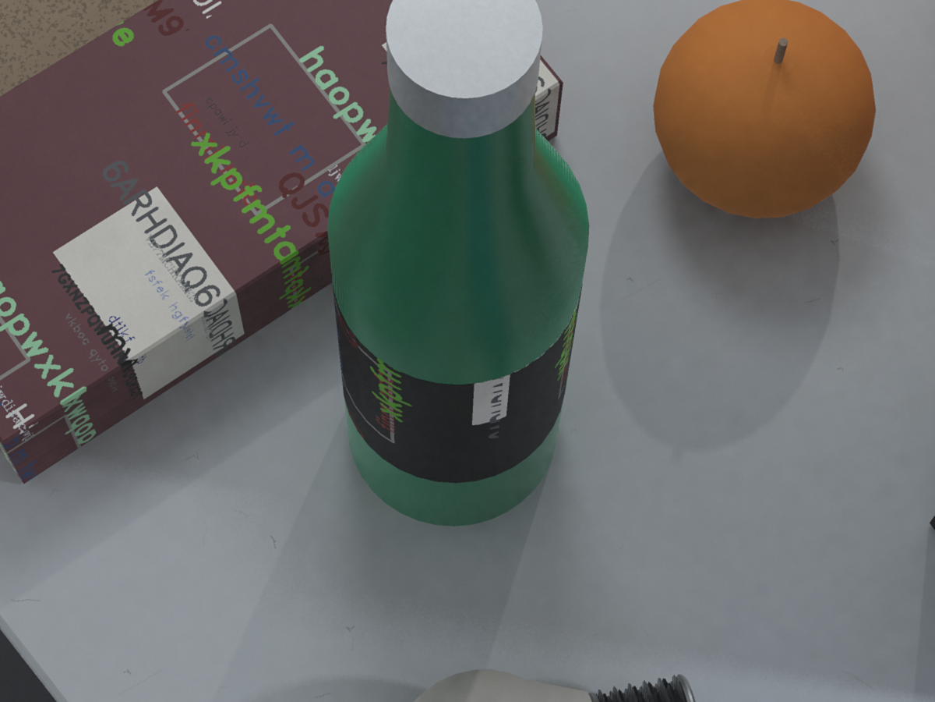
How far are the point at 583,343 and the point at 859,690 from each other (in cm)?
12.5

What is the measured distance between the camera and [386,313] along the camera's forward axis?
0.52 metres

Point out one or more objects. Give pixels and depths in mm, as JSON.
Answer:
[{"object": "bottle", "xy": [457, 268], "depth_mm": 497}]

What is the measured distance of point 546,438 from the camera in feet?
2.02

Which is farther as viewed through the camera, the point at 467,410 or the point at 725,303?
the point at 725,303

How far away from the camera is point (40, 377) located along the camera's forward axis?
622mm

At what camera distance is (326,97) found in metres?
0.65

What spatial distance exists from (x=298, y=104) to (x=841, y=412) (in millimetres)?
178

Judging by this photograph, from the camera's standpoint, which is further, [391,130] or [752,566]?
[752,566]

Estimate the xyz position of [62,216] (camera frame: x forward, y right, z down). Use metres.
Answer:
(0.639, -0.112, -0.037)

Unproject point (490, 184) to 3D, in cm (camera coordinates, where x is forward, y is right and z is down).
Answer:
(47.3, 0.5, -3.4)

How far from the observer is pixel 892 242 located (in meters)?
0.68

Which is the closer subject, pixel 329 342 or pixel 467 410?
pixel 467 410

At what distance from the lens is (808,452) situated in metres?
0.66

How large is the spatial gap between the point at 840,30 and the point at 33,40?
0.24 m

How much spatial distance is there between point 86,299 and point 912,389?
0.23 meters

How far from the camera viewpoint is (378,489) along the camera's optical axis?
2.106 ft

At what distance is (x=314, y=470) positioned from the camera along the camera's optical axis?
651mm
